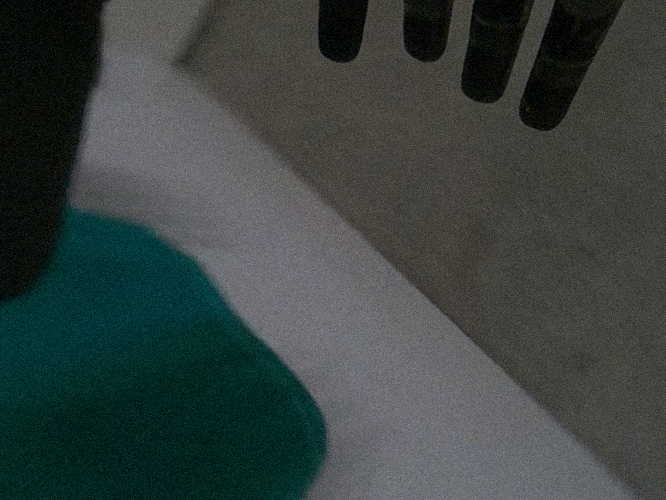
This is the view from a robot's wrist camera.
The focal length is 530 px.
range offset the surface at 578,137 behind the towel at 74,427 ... 41.7 centimetres.
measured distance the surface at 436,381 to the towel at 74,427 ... 34.5 centimetres.
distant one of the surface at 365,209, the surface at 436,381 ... The surface at 365,209.
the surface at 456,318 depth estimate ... 66.8 centimetres.
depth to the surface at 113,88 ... 50.0 centimetres.
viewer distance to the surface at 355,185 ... 76.5 centimetres.
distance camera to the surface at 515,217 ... 64.3 centimetres.
